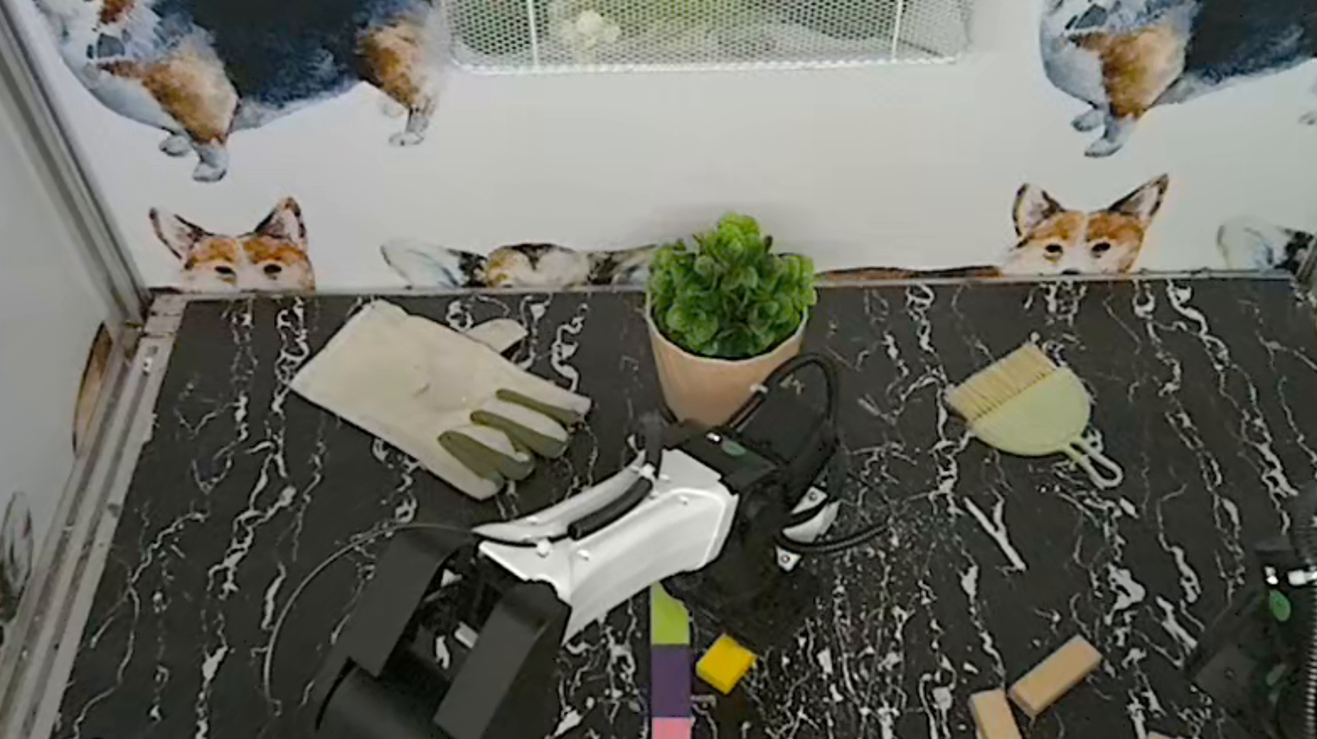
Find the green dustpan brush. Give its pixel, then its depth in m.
(1034, 404), 1.145 m
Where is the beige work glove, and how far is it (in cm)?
(443, 396), 115.5 cm
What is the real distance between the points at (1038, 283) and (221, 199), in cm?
79.6
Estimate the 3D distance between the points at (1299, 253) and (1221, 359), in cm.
17.8
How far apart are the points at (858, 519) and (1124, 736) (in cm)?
26.9
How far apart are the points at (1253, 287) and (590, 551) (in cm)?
90.0
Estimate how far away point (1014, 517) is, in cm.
107.4
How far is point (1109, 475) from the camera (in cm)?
109.3
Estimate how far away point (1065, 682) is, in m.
0.962
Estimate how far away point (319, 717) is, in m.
0.593
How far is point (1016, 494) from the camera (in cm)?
109.0
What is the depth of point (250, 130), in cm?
112.9
